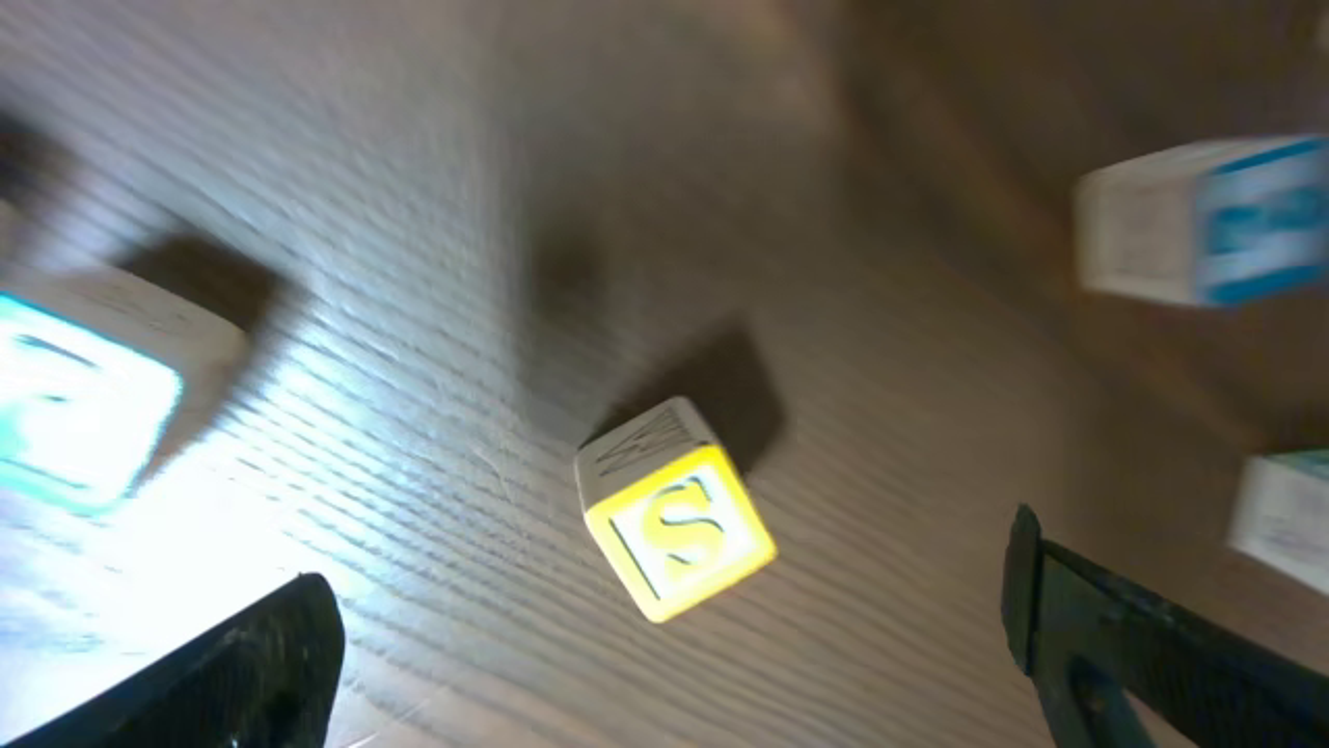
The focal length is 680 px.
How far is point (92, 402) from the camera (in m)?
0.105
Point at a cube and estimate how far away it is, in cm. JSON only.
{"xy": [675, 526], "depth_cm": 13.0}
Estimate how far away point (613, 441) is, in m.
0.151
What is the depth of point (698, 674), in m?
0.180
